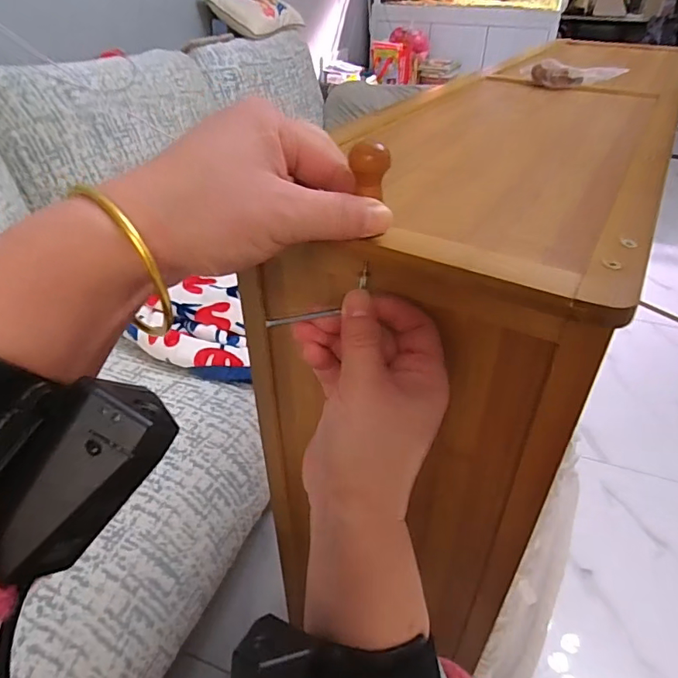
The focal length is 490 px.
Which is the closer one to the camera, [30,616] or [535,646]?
[535,646]

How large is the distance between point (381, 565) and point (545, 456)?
11.3 cm

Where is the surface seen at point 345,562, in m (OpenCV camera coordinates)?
(0.003, 0.102, 0.224)

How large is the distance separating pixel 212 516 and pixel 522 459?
581 millimetres

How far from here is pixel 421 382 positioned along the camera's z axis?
0.785 feet

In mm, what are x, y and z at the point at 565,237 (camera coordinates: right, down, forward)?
(106, -48, 228)

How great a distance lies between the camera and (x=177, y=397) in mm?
885

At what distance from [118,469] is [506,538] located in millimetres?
262

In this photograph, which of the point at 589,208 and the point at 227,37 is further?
the point at 227,37

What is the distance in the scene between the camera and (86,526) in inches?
6.52

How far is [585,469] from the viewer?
4.443ft

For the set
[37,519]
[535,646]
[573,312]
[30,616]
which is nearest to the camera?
[37,519]

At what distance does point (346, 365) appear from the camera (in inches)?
9.29

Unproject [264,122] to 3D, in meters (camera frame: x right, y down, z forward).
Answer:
(-0.029, -0.086, 0.193)

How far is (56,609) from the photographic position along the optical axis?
605 mm

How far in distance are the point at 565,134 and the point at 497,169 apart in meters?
0.111

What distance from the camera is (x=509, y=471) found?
0.291m

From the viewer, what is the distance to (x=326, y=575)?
0.231 m

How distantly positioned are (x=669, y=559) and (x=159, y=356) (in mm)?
1222

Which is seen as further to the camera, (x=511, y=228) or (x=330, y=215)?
(x=511, y=228)

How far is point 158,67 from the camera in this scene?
4.250ft

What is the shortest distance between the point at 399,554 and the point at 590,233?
17.6 cm

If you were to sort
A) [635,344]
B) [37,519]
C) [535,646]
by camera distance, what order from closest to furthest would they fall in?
[37,519] < [535,646] < [635,344]
